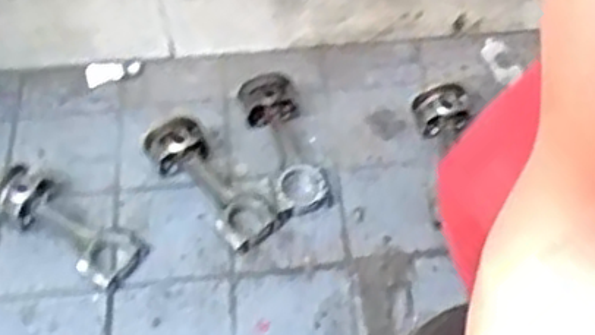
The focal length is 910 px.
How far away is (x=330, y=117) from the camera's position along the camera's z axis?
1365mm

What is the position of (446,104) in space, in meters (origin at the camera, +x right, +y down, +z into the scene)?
(0.212, -0.090, 1.283)

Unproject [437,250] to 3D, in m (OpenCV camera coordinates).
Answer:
(0.188, 0.112, 1.215)

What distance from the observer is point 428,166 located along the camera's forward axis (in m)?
1.301

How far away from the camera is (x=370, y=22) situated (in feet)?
4.643

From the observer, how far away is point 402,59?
1.414 meters

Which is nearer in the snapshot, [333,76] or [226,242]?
[226,242]

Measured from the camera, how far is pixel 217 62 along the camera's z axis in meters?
1.417

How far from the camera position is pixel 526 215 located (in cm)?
33.0

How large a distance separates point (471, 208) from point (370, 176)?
0.592 m

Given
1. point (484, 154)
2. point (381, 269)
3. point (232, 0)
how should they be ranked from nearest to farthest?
point (484, 154) → point (381, 269) → point (232, 0)

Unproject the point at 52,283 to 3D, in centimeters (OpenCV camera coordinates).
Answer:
(-32.0, 15.1, 121.8)

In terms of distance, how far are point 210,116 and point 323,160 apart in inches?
7.30

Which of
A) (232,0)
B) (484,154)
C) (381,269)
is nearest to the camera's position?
(484,154)

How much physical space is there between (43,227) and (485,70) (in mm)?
687

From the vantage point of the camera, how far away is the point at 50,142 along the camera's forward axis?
1361mm

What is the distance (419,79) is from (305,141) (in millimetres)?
216

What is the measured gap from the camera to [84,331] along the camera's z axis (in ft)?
3.838

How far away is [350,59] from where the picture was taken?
142.3 centimetres

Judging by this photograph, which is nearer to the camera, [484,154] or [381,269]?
[484,154]

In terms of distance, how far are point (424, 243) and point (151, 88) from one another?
492 mm

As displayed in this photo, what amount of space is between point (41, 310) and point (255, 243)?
28.5 centimetres
